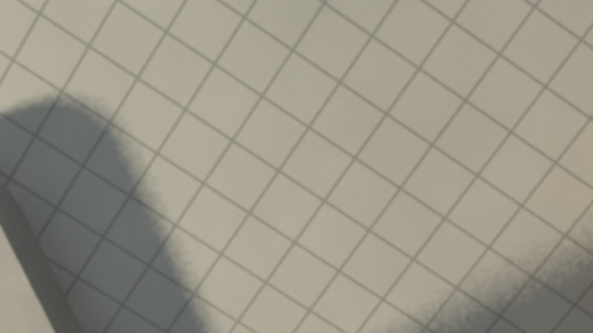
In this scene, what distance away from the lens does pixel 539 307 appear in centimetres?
22.0

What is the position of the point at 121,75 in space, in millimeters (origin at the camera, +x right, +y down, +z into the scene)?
(-39, -20, 214)

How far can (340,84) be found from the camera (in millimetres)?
209

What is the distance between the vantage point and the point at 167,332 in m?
0.23

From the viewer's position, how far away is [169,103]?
0.21 metres

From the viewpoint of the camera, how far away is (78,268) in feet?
0.75

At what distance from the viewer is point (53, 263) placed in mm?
230

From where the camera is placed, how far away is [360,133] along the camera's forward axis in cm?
21.2

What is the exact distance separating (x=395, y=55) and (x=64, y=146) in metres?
0.08

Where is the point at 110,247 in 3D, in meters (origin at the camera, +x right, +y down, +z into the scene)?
(-0.044, 0.019, 0.227)

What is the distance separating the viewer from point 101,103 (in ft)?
0.71

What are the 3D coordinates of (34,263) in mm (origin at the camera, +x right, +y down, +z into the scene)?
(-61, 22, 224)

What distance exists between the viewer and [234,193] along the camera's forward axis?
0.721 ft
